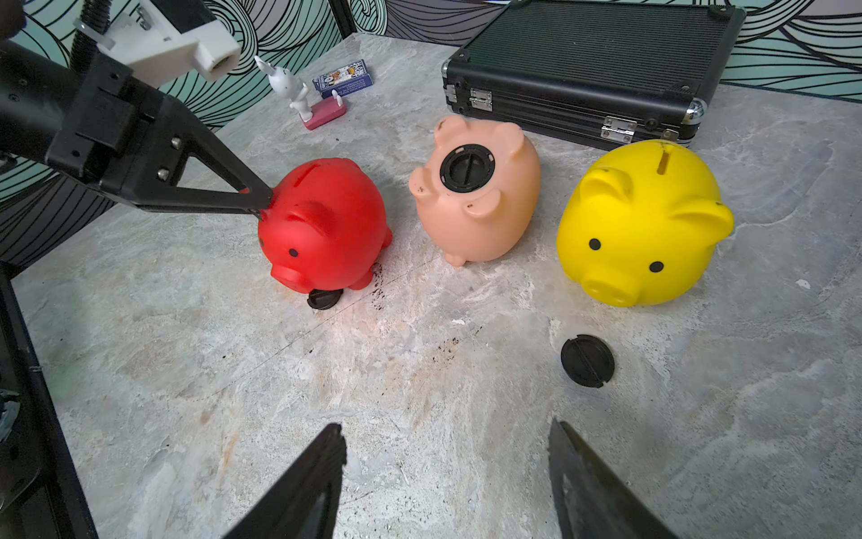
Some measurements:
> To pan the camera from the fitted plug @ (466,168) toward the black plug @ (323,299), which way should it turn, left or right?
left
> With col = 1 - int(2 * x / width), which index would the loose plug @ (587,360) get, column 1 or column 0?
column 0
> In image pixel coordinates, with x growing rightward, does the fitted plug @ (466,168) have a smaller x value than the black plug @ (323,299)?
no
